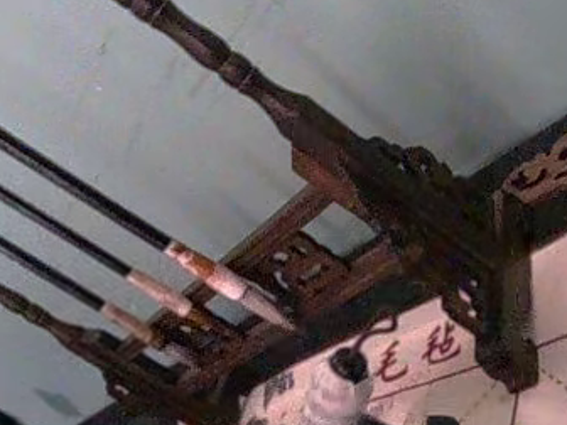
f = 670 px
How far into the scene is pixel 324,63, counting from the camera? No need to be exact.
0.38 meters.

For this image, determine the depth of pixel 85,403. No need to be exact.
0.87 meters.

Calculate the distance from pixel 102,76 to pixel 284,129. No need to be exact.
0.21 meters.

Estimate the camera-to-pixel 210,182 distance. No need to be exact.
0.48 meters.

